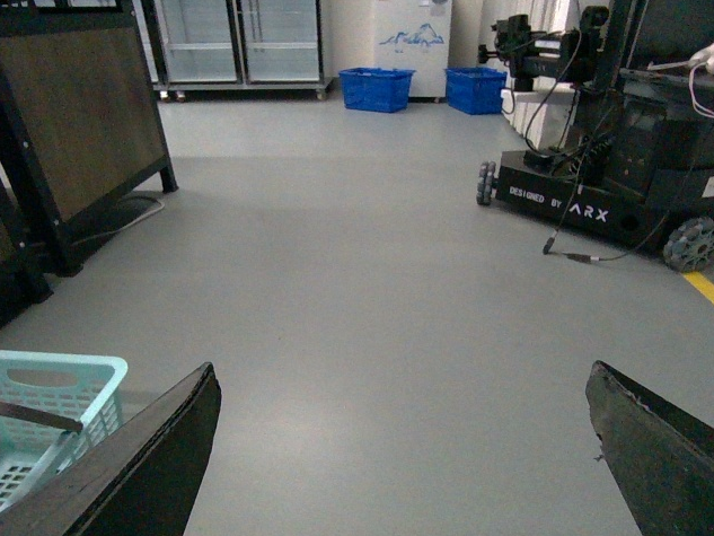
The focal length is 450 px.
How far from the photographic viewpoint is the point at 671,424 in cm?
7.8

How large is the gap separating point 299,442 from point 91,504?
2.547 feet

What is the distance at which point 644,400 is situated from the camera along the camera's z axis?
86 millimetres

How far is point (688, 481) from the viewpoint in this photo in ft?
0.236

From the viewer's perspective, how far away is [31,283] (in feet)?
3.768

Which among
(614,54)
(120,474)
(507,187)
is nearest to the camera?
(120,474)

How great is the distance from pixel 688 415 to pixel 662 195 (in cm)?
135.1

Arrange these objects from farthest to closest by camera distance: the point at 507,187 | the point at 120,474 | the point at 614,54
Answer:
the point at 507,187 → the point at 614,54 → the point at 120,474

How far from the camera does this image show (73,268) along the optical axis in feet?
4.211

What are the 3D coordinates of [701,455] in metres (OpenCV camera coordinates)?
(0.055, 0.030, 0.070)

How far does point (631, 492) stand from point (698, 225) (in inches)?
55.48

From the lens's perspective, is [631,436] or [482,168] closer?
[631,436]

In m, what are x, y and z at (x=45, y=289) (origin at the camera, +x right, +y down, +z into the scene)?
(-0.834, 0.058, 1.191)

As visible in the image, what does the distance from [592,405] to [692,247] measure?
1.421 meters

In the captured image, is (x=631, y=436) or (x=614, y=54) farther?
(x=614, y=54)

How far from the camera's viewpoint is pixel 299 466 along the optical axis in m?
0.741

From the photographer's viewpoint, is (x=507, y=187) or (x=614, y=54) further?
(x=507, y=187)

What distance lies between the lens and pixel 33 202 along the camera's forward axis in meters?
1.143

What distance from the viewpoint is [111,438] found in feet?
0.221

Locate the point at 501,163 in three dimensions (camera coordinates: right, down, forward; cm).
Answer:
(49.0, -35.6, 152.7)

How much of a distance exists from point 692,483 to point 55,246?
1.435m

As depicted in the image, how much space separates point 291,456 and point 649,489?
75.6cm

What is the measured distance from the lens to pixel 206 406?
9.1 cm
